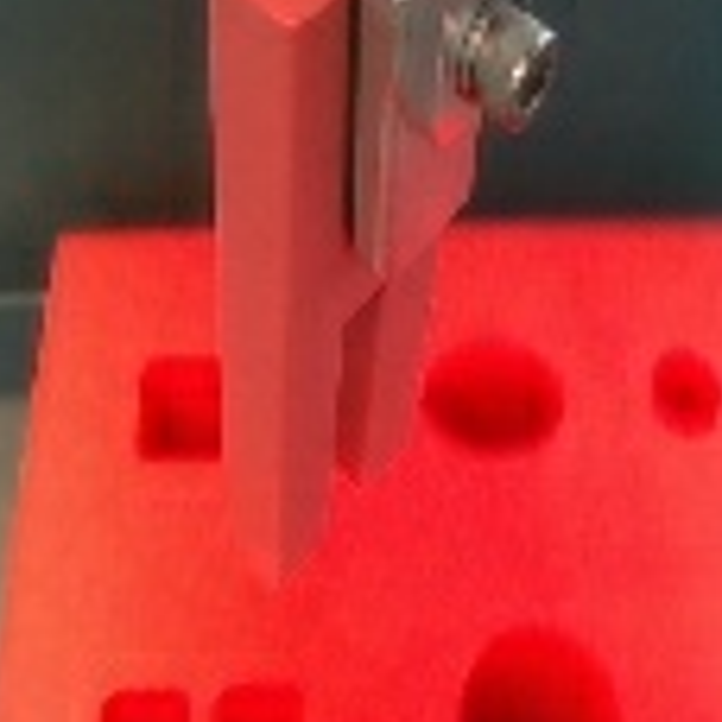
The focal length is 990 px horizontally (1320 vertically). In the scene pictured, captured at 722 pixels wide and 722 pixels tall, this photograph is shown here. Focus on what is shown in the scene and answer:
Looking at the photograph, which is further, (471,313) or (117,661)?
(471,313)

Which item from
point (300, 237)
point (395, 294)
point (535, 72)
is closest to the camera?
point (535, 72)

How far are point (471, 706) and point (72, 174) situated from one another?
0.18 metres

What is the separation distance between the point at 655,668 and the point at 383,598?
0.207 ft

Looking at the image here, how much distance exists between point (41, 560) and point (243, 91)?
0.453 feet

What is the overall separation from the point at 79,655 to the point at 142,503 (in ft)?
0.11

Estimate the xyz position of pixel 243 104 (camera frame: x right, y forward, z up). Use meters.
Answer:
(-0.015, 0.126, 0.025)

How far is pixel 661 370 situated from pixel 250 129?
0.18m

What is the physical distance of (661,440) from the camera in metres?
0.26

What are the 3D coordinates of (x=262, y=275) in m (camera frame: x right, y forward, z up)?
(-0.014, 0.141, 0.009)

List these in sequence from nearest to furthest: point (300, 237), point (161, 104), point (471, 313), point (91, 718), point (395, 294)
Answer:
point (300, 237) < point (395, 294) < point (91, 718) < point (471, 313) < point (161, 104)

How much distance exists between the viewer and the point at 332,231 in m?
0.14

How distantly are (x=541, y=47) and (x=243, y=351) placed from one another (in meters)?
0.06

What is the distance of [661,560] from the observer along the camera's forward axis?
0.24 meters

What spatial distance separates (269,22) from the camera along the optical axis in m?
0.12

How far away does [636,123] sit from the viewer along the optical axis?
0.34 meters

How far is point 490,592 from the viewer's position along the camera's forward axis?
0.24 metres

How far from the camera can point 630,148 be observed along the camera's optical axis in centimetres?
34.4

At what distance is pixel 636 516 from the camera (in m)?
0.25

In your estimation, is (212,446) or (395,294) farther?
(212,446)

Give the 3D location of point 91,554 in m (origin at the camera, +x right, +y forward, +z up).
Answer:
(-0.065, 0.234, -0.035)

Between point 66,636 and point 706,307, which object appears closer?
point 66,636

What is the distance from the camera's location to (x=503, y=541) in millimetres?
244
